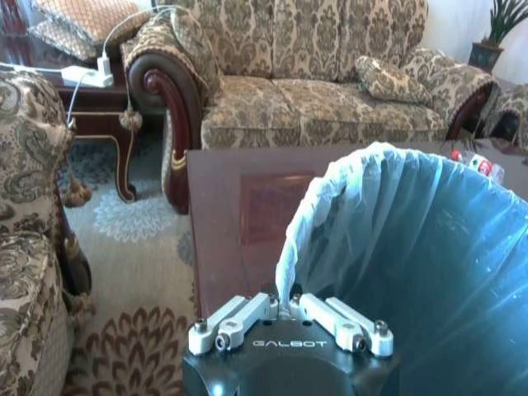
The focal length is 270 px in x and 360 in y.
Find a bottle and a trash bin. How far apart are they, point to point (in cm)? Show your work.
Bottle: at (475, 158), depth ~ 105.9 cm
Trash bin: at (404, 234), depth ~ 26.2 cm
Difference across the image ~ 70.7 cm
Depth difference = 105.9 - 26.2 = 79.7 cm
Distance = sqrt(difference across the image**2 + depth difference**2) = sqrt(70.7**2 + 79.7**2) = 106.5 cm
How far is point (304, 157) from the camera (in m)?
1.031
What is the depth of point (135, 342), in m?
1.003
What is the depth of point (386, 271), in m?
0.278
